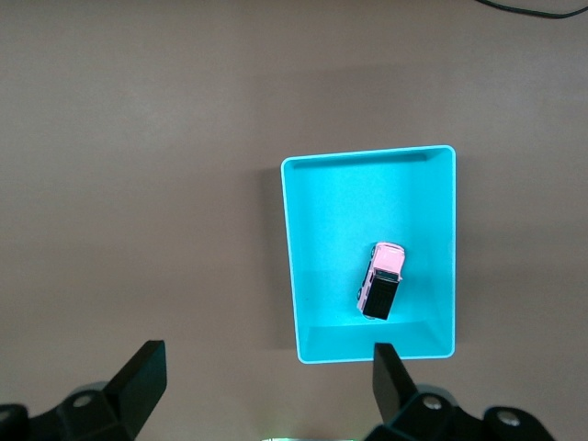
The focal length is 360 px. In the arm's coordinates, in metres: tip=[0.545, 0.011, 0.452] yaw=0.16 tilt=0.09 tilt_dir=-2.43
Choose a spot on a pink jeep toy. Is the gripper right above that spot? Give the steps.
Pink jeep toy: pixel (377, 293)
Spot straight below the gripper: (307, 214)
Offset right in the picture ≈ 0.112 m
Offset up in the picture ≈ -0.122 m
Picture right, in the arm's axes = (cos(yaw), sin(yaw)) = (cos(0.16), sin(0.16)) = (0.987, 0.159)
Picture up, in the arm's axes = (-sin(yaw), cos(yaw)) = (-0.159, 0.987)
Move = offset right * picture right + offset up * picture up = 0.112 * (0.987, 0.159) + (-0.122) * (-0.159, 0.987) = (0.130, -0.103) m
New position = tip + move = (0.545, 0.011) + (0.130, -0.103) = (0.675, -0.092) m
Distance to move = sqrt(0.130^2 + (-0.103)^2) = 0.166 m
Lined up (within 0.02 m)? 0.166 >= 0.02, so no
